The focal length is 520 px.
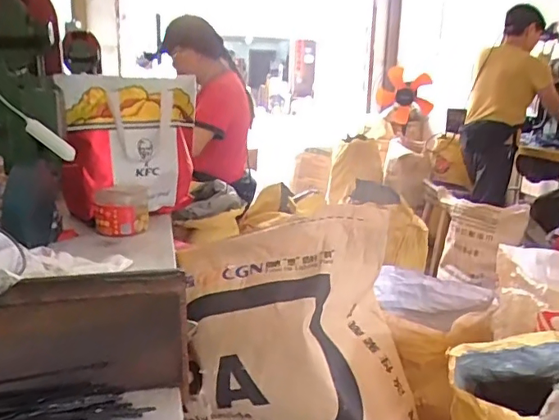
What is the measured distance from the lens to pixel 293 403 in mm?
827

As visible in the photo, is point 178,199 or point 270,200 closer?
point 178,199

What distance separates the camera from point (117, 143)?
98.2 cm

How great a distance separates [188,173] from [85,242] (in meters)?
0.26

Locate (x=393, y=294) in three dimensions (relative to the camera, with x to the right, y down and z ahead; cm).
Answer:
(28.0, 20.9, 127.3)

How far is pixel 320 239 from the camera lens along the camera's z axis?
875 mm

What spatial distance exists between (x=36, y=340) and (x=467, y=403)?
1.674 ft

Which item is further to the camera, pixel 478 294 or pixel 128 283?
pixel 478 294

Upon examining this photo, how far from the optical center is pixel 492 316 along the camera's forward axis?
1111 mm

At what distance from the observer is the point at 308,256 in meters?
0.86

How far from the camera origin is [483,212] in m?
2.48

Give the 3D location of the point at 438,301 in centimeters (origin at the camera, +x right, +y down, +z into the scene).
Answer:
(38.7, 22.2, 125.1)

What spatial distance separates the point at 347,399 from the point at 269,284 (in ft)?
0.72

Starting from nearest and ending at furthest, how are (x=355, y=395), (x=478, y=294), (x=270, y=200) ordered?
(x=355, y=395)
(x=478, y=294)
(x=270, y=200)

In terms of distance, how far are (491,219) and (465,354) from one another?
1.83 m

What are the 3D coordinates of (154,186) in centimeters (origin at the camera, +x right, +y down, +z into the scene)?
(-25.2, -4.7, 103.8)

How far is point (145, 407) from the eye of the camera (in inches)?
18.34

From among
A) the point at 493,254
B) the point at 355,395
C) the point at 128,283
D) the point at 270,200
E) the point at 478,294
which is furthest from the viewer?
the point at 493,254

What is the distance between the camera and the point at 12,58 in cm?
86.0

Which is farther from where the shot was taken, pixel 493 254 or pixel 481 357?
pixel 493 254

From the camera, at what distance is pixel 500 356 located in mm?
872

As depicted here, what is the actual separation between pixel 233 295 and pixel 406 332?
0.36 metres

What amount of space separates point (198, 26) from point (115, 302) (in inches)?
49.69
